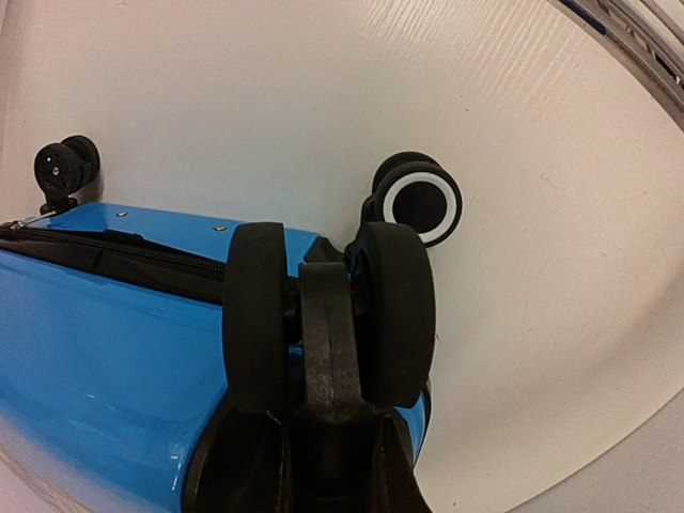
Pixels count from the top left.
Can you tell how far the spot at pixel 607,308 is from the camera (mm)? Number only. 259
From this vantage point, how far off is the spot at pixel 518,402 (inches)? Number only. 12.6
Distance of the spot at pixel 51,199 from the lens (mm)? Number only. 283
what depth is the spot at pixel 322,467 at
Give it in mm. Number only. 72
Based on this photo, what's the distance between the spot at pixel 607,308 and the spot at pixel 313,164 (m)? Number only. 0.287
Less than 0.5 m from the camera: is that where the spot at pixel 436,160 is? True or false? True.
